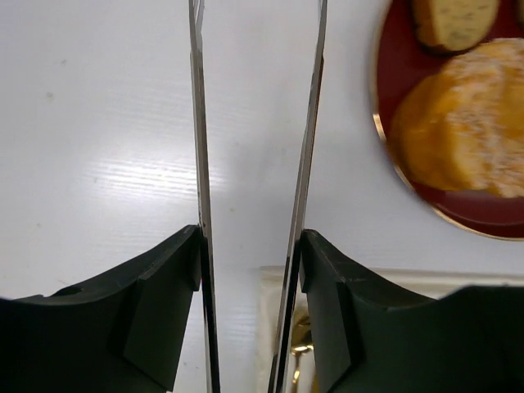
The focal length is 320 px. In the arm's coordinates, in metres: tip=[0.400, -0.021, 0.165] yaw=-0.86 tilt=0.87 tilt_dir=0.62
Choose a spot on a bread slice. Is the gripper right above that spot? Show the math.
Bread slice: pixel (454, 20)
Spot straight below the gripper: (240, 215)
Error right in the picture ≈ 0.182 m
Error up in the picture ≈ 0.170 m
Picture right, in the arm's axes = (cos(yaw), sin(yaw)) = (cos(-0.86), sin(-0.86)) = (0.652, -0.758)
Picture up, in the arm's axes = (-sin(yaw), cos(yaw)) = (0.758, 0.652)
Move = error right × picture right + error up × picture up = 0.182 × (0.652, -0.758) + 0.170 × (0.758, 0.652) = (0.248, -0.027) m
Target = tip + move = (0.400, -0.021) + (0.248, -0.027) = (0.648, -0.048) m
Length of the move = √(0.248² + (-0.027)²) = 0.249 m
Lined up (within 0.02 m)? 0.249 ≥ 0.02, so no
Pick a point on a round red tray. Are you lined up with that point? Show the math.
Round red tray: pixel (401, 74)
Spot straight below the gripper: (240, 215)
Error right in the picture ≈ 0.148 m
Error up in the picture ≈ 0.132 m
Picture right, in the arm's axes = (cos(yaw), sin(yaw)) = (cos(-0.86), sin(-0.86)) = (0.652, -0.758)
Picture up, in the arm's axes = (-sin(yaw), cos(yaw)) = (0.758, 0.652)
Move = error right × picture right + error up × picture up = 0.148 × (0.652, -0.758) + 0.132 × (0.758, 0.652) = (0.197, -0.026) m
Target = tip + move = (0.400, -0.021) + (0.197, -0.026) = (0.597, -0.047) m
Length of the move = √(0.197² + (-0.026)²) = 0.199 m
Lined up (within 0.02 m)? 0.199 ≥ 0.02, so no
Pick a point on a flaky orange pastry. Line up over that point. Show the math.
Flaky orange pastry: pixel (467, 123)
Spot straight below the gripper: (240, 215)
Error right in the picture ≈ 0.159 m
Error up in the picture ≈ 0.071 m
Picture right, in the arm's axes = (cos(yaw), sin(yaw)) = (cos(-0.86), sin(-0.86)) = (0.652, -0.758)
Picture up, in the arm's axes = (-sin(yaw), cos(yaw)) = (0.758, 0.652)
Move = error right × picture right + error up × picture up = 0.159 × (0.652, -0.758) + 0.071 × (0.758, 0.652) = (0.157, -0.074) m
Target = tip + move = (0.400, -0.021) + (0.157, -0.074) = (0.557, -0.095) m
Length of the move = √(0.157² + (-0.074)²) = 0.174 m
Lined up to begin with (within 0.02 m)? 0.174 ≥ 0.02, so no
